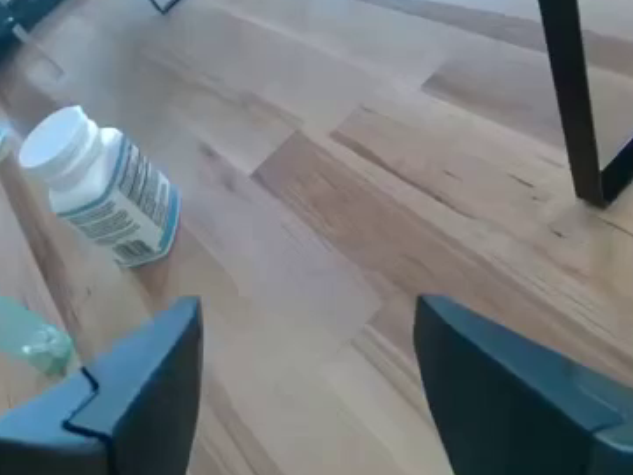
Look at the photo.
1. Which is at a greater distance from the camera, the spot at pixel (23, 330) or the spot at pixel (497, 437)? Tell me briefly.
The spot at pixel (23, 330), it's more distant.
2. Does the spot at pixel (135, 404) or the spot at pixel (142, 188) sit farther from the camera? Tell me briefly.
The spot at pixel (142, 188) is further away.
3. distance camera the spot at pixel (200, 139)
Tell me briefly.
About 35.4 centimetres from the camera.
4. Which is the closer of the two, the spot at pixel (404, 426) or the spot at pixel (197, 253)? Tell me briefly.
The spot at pixel (404, 426) is closer to the camera.
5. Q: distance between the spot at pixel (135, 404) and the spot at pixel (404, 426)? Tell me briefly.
Roughly 16.4 centimetres.
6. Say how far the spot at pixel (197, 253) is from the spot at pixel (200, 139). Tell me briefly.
Close to 9.0 centimetres.
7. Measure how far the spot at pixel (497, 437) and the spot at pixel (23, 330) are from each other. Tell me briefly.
~26.2 centimetres
